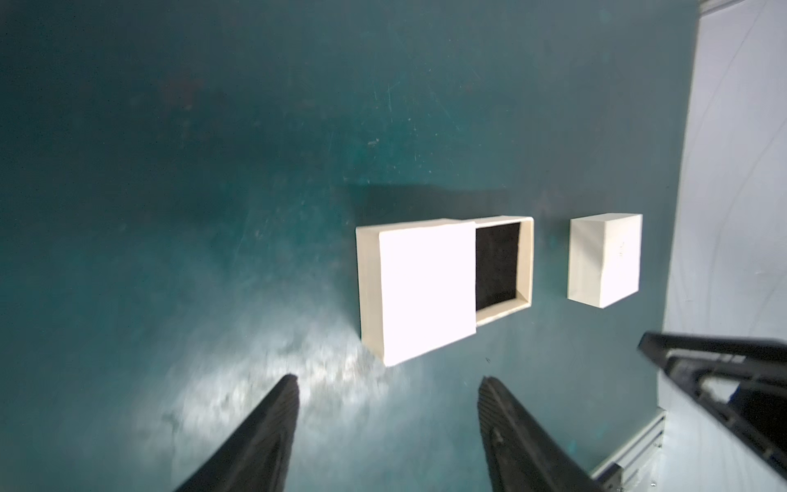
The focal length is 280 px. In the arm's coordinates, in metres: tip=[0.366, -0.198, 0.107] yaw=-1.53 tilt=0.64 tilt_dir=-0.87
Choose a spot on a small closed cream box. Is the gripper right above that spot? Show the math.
Small closed cream box: pixel (604, 260)
Where the gripper would land: (314, 310)
Gap right in the picture ≈ 0.302 m
Gap up in the picture ≈ 0.008 m
Picture right, in the arm's axes = (cos(yaw), sin(yaw)) = (cos(-1.53), sin(-1.53)) = (0.041, -0.999)
Picture up, in the arm's axes = (-sin(yaw), cos(yaw)) = (0.999, 0.041)
Move = gap right × picture right + gap up × picture up = 0.302 × (0.041, -0.999) + 0.008 × (0.999, 0.041) = (0.020, -0.301) m
Goal = tip + move = (0.366, -0.198) + (0.020, -0.301) = (0.386, -0.499) m
Length of the move = √(0.020² + (-0.301)²) = 0.302 m
Lined up (within 0.02 m)? 0.302 ≥ 0.02, so no
